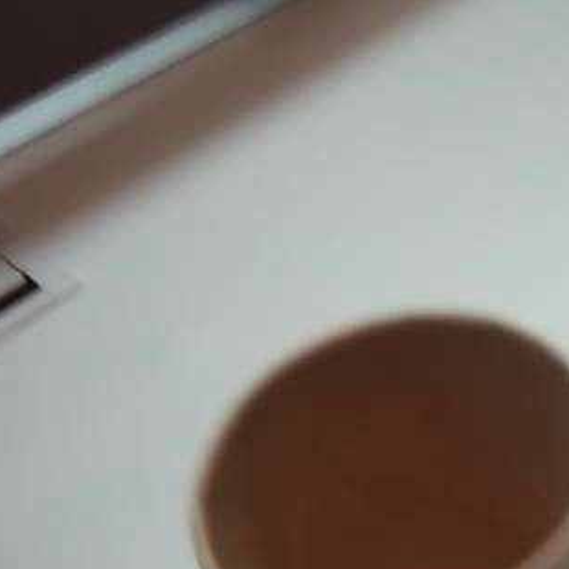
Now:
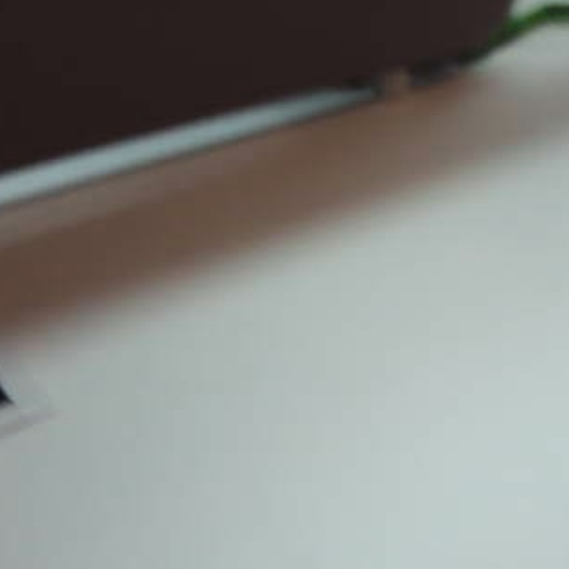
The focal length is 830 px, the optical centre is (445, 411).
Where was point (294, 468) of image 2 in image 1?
[302, 280]
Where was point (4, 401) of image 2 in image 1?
[35, 289]
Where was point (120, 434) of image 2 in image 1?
[143, 289]
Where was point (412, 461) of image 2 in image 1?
[410, 250]
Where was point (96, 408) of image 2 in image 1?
[119, 275]
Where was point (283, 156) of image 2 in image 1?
[254, 45]
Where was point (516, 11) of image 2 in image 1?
out of view
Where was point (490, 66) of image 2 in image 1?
out of view
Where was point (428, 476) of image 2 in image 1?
[427, 257]
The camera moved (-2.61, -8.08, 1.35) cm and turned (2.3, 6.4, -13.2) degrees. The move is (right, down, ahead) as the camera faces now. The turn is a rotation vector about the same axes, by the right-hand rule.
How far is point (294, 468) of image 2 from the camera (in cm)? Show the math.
Match in image 1: (302, 280)
Lens distortion: small
With the camera's turn undone = (302, 280) rotated by (-2.3, -6.4, 13.2) degrees = (237, 271)
Parallax in y = 271 − 468 = -197 px
Pixels from centre = 271 − 411 = -140 px
Depth = (focal length × move down − pixels from centre × move ahead) / parallax = (830 × (-8.08) − (-140) × 1.35) / (-197) = (-6706.4 − (-189)) / (-197) = -6517.4 / (-197) = 33.1 cm
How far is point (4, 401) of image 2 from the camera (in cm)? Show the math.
Match in image 1: (35, 289)
Lens distortion: small
With the camera's turn undone = (35, 289) rotated by (-2.3, -6.4, 13.2) degrees = (-45, 210)
Parallax in y = 210 − 401 = -191 px
Pixels from centre = 210 − 411 = -201 px
Depth = (focal length × move down − pixels from centre × move ahead) / parallax = (830 × (-8.08) − (-201) × 1.35) / (-191) = (-6706.4 − (-271.35)) / (-191) = -6435.05 / (-191) = 33.7 cm
